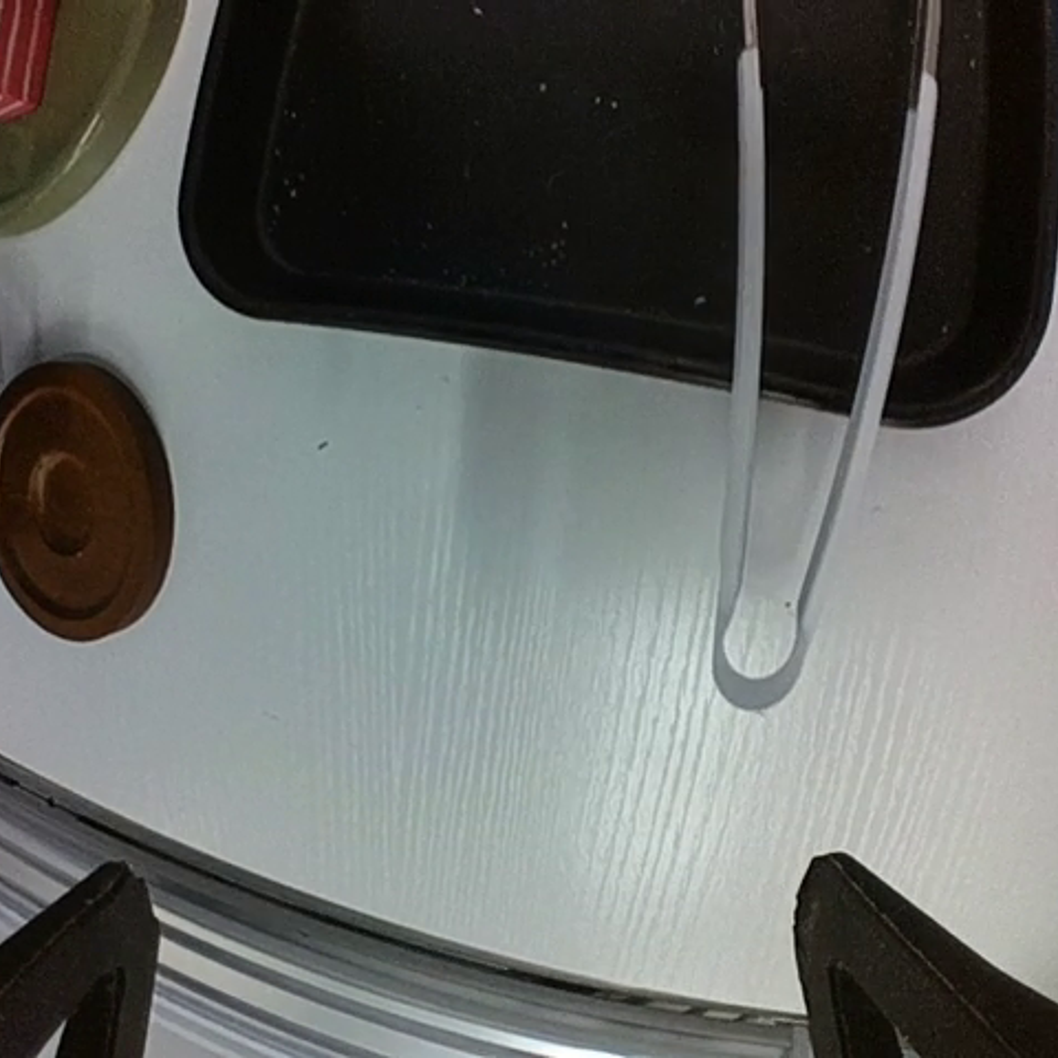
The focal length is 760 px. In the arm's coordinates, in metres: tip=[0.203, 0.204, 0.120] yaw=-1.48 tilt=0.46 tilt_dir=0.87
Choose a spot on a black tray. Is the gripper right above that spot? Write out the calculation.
Black tray: at (503, 175)
Spot straight below the gripper: (621, 653)
Gap right in the image ≈ -0.031 m
Gap up in the image ≈ 0.135 m
Image right, in the arm's axes = (cos(yaw), sin(yaw)) = (cos(-1.48), sin(-1.48)) = (0.091, -0.996)
Image up, in the arm's axes = (-sin(yaw), cos(yaw)) = (0.996, 0.091)
Move = gap right × image right + gap up × image up = -0.031 × (0.091, -0.996) + 0.135 × (0.996, 0.091) = (0.132, 0.043) m
Goal = tip + move = (0.203, 0.204) + (0.132, 0.043) = (0.335, 0.247) m
Length of the move = √(0.132² + 0.043²) = 0.139 m
Lined up (within 0.02 m)? 0.139 ≥ 0.02, so no
